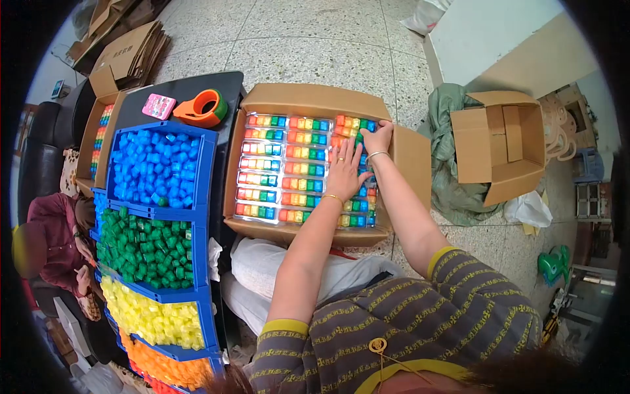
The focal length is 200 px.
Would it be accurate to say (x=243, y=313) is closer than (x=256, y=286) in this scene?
No

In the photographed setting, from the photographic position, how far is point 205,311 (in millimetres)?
391

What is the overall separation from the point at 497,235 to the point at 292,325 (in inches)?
55.25

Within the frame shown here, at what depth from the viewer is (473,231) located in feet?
3.07

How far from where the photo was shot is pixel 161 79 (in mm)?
793

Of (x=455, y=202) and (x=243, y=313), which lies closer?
(x=243, y=313)

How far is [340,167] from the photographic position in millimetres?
518

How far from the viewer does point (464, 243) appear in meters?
0.94

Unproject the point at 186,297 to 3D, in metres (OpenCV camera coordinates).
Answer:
(-0.324, 0.241, 0.365)

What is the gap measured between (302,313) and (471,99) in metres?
1.06

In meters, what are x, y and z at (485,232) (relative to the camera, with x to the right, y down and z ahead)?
(1.036, 0.220, 0.930)

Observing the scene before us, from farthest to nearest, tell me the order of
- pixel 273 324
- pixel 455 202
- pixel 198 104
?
pixel 455 202 → pixel 198 104 → pixel 273 324

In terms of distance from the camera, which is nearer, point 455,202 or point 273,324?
point 273,324

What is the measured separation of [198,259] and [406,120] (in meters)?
1.09

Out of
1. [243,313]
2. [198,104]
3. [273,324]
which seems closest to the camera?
[273,324]

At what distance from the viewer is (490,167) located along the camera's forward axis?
575 millimetres

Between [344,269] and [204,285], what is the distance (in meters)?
0.35

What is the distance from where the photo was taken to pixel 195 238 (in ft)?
1.28

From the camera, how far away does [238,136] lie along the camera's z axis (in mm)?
494

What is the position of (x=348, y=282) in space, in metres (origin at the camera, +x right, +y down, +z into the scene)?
(0.068, 0.202, 0.451)

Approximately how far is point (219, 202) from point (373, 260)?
0.42 metres

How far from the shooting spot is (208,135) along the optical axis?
15.66 inches

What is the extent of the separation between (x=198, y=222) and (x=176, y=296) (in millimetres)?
198
